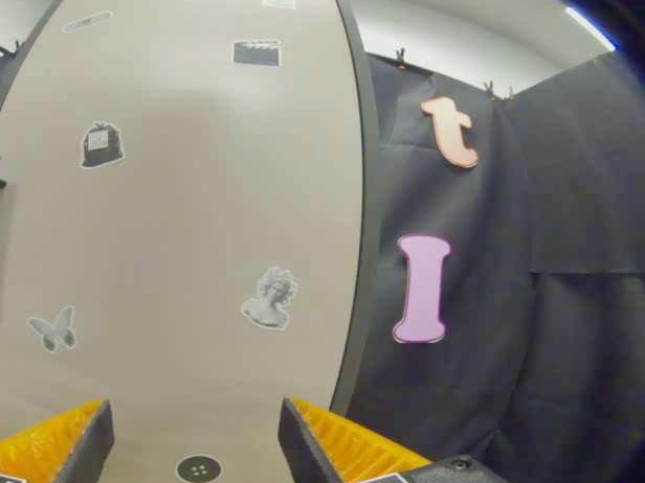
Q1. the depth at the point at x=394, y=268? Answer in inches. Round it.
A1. 31 inches

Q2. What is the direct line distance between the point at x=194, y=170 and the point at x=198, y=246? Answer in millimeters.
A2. 64 millimeters

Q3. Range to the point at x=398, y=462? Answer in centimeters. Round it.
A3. 9 centimeters

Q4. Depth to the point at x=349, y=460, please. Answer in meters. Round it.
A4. 0.10 meters

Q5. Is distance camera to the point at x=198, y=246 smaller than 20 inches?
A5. yes

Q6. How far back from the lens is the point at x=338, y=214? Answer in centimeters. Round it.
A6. 25 centimeters

